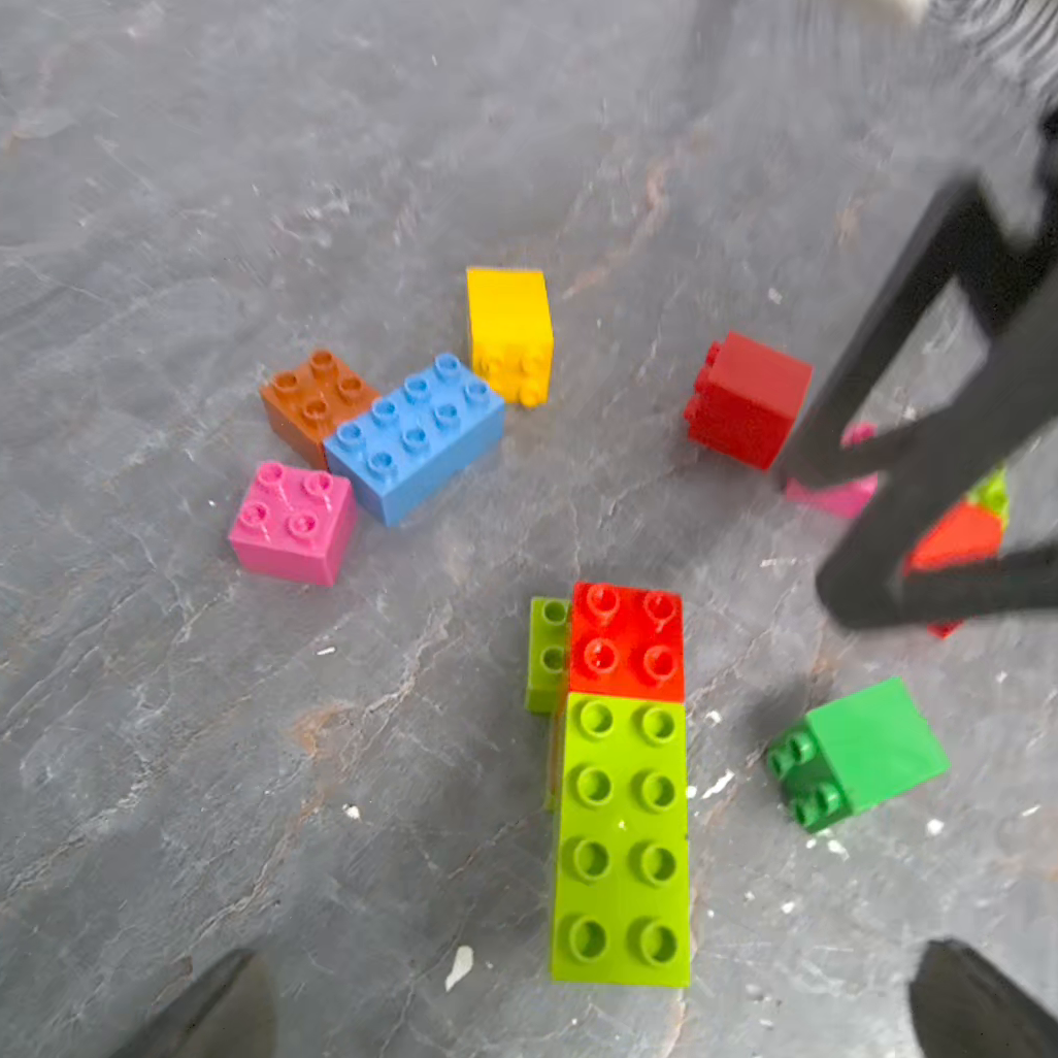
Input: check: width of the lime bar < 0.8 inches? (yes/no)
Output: No.
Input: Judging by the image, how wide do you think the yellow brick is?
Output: 1.3 inches.
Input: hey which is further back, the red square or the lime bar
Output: The red square.
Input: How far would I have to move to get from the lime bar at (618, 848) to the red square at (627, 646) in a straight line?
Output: 2.0 inches.
